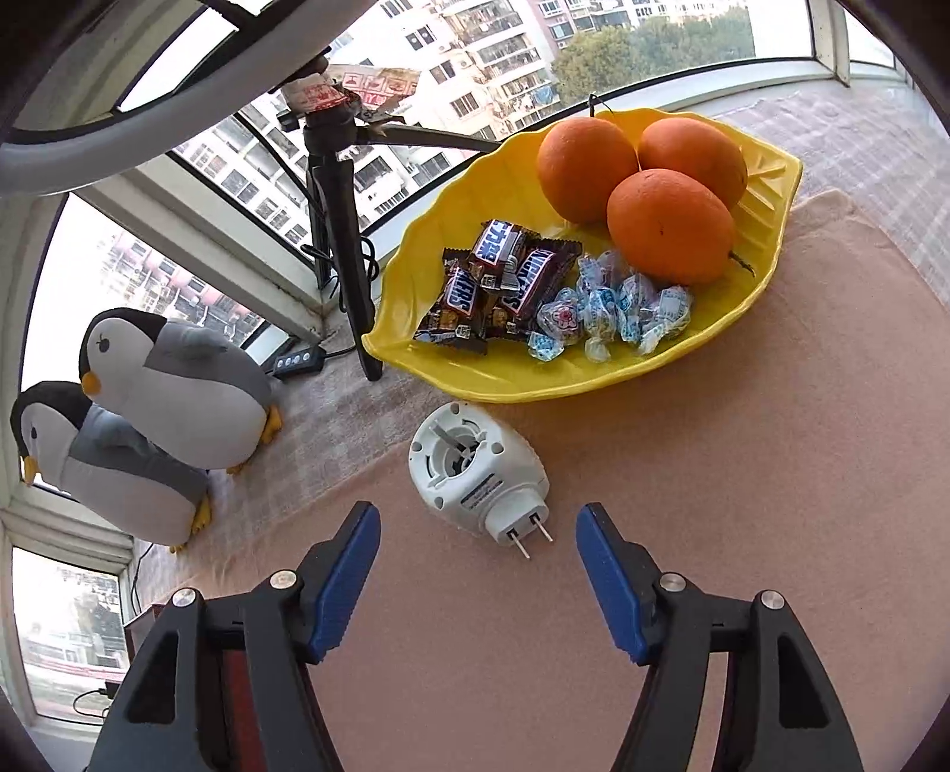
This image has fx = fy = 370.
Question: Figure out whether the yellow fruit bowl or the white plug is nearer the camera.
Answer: The white plug is closer to the camera.

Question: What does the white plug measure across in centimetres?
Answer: Just about 5.2 centimeters.

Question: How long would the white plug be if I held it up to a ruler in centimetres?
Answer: Somewhere around 7.7 centimeters.

